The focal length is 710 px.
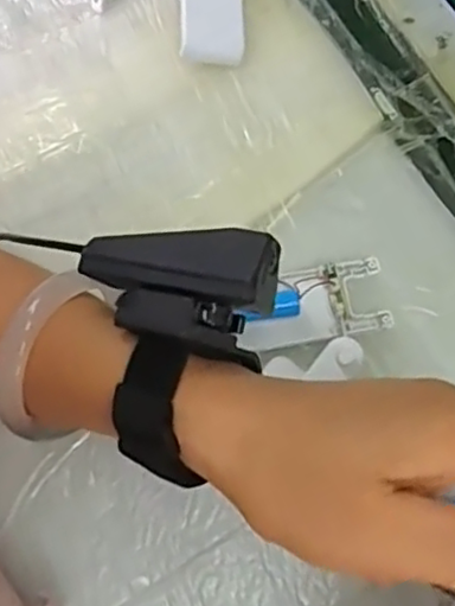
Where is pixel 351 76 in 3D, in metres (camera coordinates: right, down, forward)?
(0.077, -0.139, 0.423)

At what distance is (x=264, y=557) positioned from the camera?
0.37 meters

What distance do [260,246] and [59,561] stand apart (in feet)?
0.67

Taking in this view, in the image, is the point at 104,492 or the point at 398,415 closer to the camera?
the point at 398,415

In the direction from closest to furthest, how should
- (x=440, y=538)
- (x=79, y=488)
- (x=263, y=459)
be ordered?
1. (x=440, y=538)
2. (x=263, y=459)
3. (x=79, y=488)

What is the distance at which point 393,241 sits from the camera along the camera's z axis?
0.40 meters

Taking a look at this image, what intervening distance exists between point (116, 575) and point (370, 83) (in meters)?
0.30

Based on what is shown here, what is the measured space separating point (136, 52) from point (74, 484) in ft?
0.79

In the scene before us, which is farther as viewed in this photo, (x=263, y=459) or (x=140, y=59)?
(x=140, y=59)

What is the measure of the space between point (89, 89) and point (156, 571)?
26.0 centimetres

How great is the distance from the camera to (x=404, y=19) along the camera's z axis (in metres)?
0.44

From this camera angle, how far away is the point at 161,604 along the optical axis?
0.36 m

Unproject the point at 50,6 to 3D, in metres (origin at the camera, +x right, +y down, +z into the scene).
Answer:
(-0.111, -0.185, 0.421)

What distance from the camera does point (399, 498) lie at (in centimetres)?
21.9

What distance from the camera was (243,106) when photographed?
40.7 centimetres

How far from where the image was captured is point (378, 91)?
422 millimetres

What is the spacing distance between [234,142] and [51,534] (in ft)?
0.74

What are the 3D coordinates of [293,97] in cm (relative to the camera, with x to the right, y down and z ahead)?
(3.9, -12.2, 41.1)

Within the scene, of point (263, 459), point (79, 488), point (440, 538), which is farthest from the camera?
point (79, 488)

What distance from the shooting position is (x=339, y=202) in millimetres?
404

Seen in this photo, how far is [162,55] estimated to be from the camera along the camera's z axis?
40.5cm

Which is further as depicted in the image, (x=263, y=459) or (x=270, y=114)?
(x=270, y=114)

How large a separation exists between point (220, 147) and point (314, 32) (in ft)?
0.33
